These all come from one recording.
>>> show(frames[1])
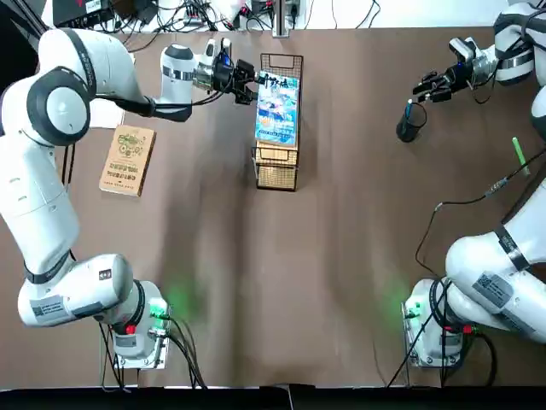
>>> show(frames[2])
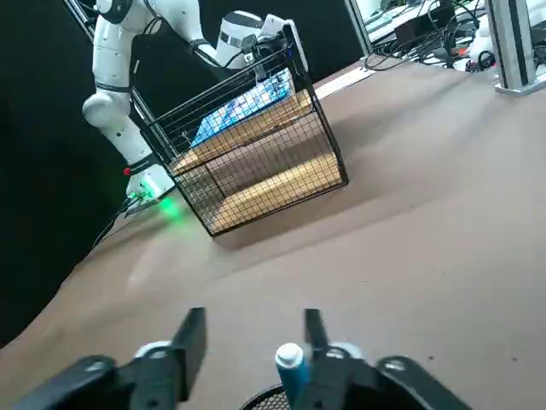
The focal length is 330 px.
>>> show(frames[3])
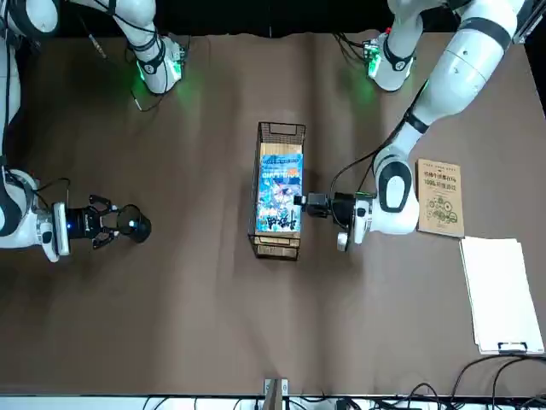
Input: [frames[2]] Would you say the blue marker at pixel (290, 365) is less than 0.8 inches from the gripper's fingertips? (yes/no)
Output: No.
